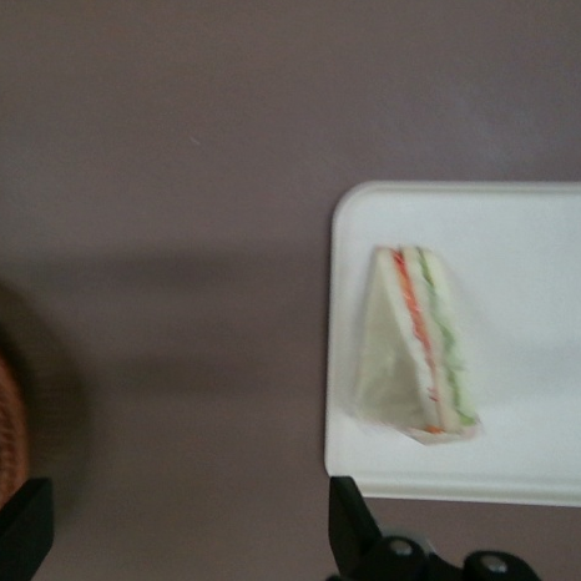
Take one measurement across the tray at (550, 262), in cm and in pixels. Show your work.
Real size: about 26.4 cm
Edges: (489, 501), (491, 184)
Size in the image = sqrt((491 - 489)^2 + (501 - 184)^2) = 317 px
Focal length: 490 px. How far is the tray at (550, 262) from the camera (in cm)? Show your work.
Depth = focal length * real size / size in the image = 490 * 26.4 / 317 = 40.8 cm
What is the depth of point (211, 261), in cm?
40.1
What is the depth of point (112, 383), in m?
0.423
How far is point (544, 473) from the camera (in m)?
0.403
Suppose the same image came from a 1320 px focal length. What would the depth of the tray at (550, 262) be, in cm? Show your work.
Depth = focal length * real size / size in the image = 1320 * 26.4 / 317 = 109.9 cm
